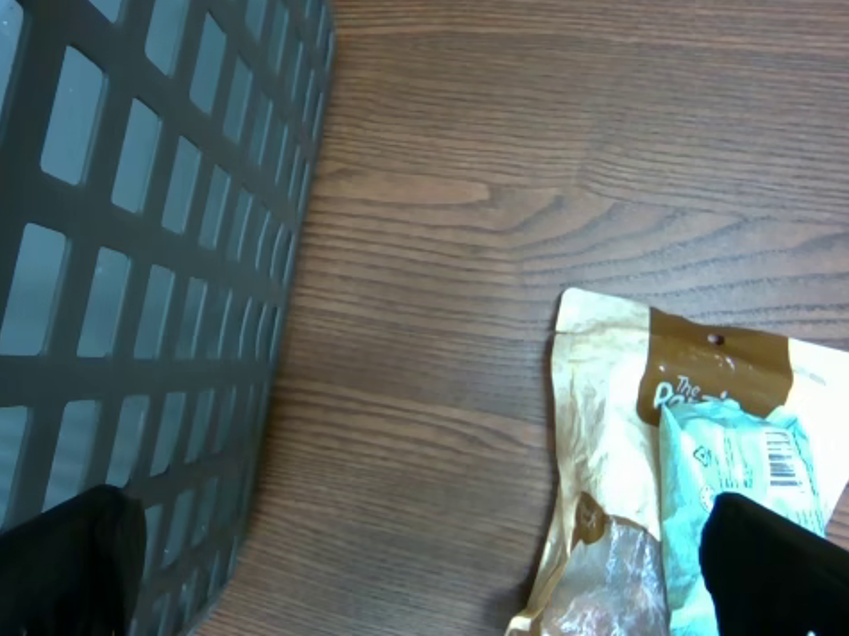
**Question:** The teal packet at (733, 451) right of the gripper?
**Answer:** yes

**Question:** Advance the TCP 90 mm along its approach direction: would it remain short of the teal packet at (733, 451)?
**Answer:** yes

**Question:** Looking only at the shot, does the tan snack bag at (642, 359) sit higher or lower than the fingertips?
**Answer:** higher

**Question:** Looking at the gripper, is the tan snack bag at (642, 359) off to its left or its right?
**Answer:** right

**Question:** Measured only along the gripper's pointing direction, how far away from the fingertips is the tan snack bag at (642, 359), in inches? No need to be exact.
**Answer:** 6

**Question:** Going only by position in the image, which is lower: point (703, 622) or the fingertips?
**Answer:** point (703, 622)

